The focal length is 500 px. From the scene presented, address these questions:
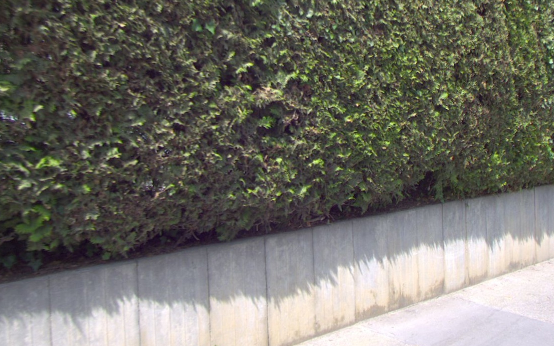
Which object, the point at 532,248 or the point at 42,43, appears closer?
the point at 42,43

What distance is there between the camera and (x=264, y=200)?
3.29 metres

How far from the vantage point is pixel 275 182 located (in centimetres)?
330

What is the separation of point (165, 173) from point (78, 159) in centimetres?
49

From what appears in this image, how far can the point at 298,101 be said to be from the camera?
3.31 meters

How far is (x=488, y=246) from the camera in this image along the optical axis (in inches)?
229

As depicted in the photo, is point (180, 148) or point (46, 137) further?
point (180, 148)

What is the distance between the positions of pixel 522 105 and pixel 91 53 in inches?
192

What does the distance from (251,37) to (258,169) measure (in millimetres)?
791

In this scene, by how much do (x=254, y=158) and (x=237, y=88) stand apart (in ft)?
1.52

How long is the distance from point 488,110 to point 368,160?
1.83 meters

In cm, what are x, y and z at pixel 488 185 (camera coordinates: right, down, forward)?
(243, 13, 577)

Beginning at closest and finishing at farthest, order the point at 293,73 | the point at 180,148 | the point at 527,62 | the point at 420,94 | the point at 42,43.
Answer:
1. the point at 42,43
2. the point at 180,148
3. the point at 293,73
4. the point at 420,94
5. the point at 527,62

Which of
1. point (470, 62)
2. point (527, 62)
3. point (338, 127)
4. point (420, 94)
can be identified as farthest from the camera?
point (527, 62)

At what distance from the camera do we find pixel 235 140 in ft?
9.80

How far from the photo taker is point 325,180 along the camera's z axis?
3.72 m

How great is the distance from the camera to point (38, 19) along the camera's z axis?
7.21 ft

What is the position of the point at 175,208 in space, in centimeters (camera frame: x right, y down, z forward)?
(-60, 20, 289)

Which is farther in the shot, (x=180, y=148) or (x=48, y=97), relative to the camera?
(x=180, y=148)

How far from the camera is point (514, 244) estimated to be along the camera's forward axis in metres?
6.36

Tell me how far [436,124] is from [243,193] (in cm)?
224

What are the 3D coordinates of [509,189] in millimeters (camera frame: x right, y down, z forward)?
(2881, 197, 6253)

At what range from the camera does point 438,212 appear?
5.09 meters
